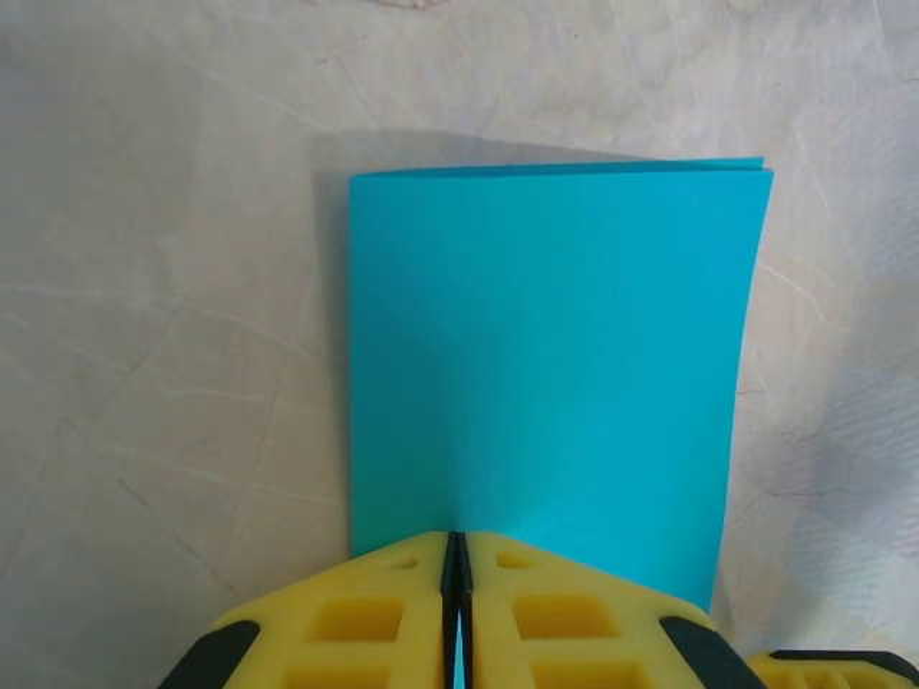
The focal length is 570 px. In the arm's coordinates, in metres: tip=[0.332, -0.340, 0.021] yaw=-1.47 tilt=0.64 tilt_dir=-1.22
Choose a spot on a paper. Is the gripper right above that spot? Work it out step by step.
Paper: pixel (547, 315)
Going straight down, the gripper lands at: (450, 554)
Error right in the image: about 0.017 m
Error up in the image: about 0.039 m
Image right, in the arm's axes = (cos(yaw), sin(yaw)) = (cos(-1.47), sin(-1.47)) = (0.101, -0.995)
Image up, in the arm's axes = (-sin(yaw), cos(yaw)) = (0.995, 0.101)
Move = error right * image right + error up * image up = 0.017 * (0.101, -0.995) + 0.039 * (0.995, 0.101) = (0.041, -0.013) m
New position = tip + move = (0.332, -0.340) + (0.041, -0.013) = (0.373, -0.353) m
Distance to move = sqrt(0.041^2 + (-0.013)^2) = 0.043 m
Lined up (within 0.02 m)? 0.043 >= 0.02, so no
